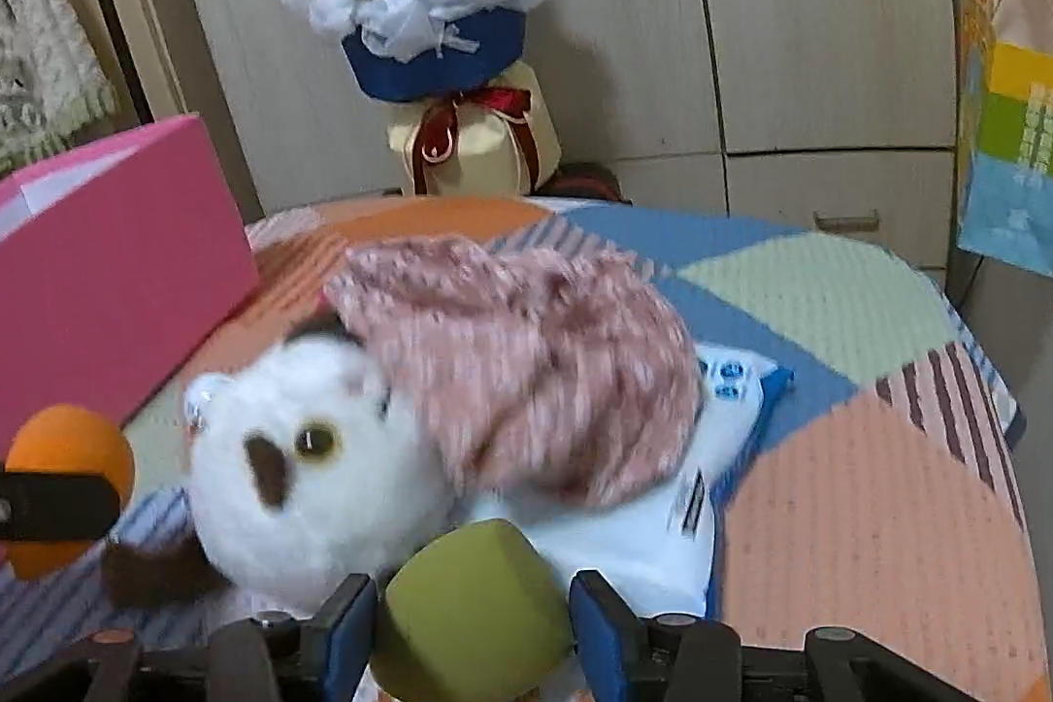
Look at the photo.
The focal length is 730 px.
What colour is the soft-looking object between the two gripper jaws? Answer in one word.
Green
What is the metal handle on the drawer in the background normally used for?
It is used to pull the drawer open.
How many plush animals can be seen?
Just one
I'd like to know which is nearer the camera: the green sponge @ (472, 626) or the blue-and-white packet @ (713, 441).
the green sponge
